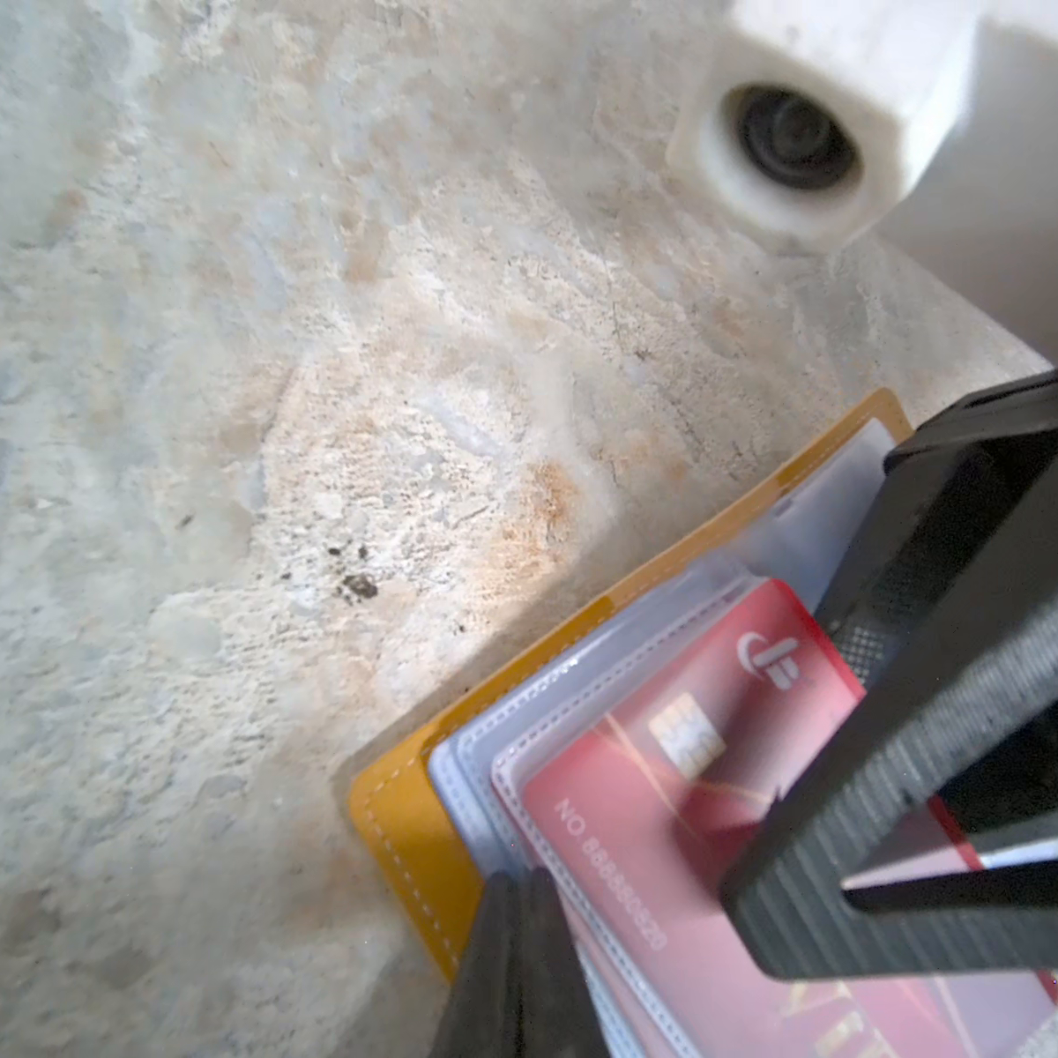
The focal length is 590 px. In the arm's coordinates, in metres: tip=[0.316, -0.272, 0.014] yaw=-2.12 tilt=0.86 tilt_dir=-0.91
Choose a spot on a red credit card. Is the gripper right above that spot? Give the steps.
Red credit card: at (662, 871)
Spot straight below the gripper: (491, 895)
Offset right in the image ~ 0.018 m
Offset up in the image ~ 0.004 m
Image right, in the arm's axes = (cos(yaw), sin(yaw)) = (cos(-2.12), sin(-2.12)) = (-0.522, -0.853)
Image up, in the arm's axes = (-sin(yaw), cos(yaw)) = (0.853, -0.522)
Move = offset right * image right + offset up * image up = 0.018 * (-0.522, -0.853) + 0.004 * (0.853, -0.522) = (-0.006, -0.017) m
Goal = tip + move = (0.316, -0.272) + (-0.006, -0.017) = (0.310, -0.289) m
Length of the move = sqrt((-0.006)**2 + (-0.017)**2) = 0.018 m
Lined up (within 0.02 m)? 0.018 < 0.02, so yes
